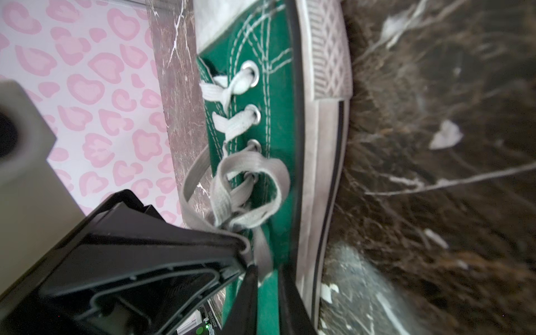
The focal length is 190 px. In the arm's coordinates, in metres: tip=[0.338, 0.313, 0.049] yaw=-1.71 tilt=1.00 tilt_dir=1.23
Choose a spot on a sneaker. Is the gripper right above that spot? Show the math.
Sneaker: pixel (274, 56)
Where the gripper would land: (269, 272)
Gap right in the image ≈ -0.002 m
Gap up in the image ≈ 0.093 m
Image right, in the arm's axes = (cos(yaw), sin(yaw)) = (cos(-1.71), sin(-1.71)) = (-0.139, -0.990)
Image up, in the arm's axes = (-sin(yaw), cos(yaw)) = (0.990, -0.139)
Move = gap right × image right + gap up × image up = -0.002 × (-0.139, -0.990) + 0.093 × (0.990, -0.139) = (0.092, -0.011) m
Target = tip + move = (0.338, 0.313) + (0.092, -0.011) = (0.430, 0.302) m
Distance to move = √(0.092² + (-0.011)²) = 0.093 m
Lined up (within 0.02 m)? 0.093 ≥ 0.02, so no
